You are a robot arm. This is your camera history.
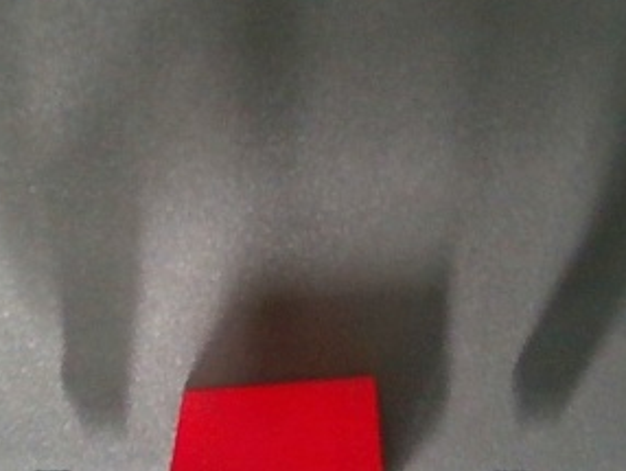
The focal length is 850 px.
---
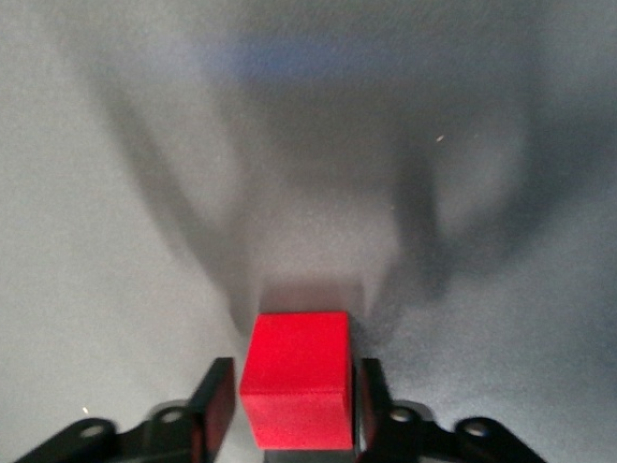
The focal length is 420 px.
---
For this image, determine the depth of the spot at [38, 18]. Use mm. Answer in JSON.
{"result_mm": 105}
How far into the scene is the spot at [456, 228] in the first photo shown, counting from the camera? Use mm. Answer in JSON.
{"result_mm": 137}
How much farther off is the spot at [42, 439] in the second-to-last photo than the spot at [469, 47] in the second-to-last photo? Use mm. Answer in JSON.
{"result_mm": 47}
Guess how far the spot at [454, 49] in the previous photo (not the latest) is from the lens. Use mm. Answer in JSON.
{"result_mm": 119}
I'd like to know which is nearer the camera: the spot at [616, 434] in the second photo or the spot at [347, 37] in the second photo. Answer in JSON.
{"result": "spot at [347, 37] in the second photo"}
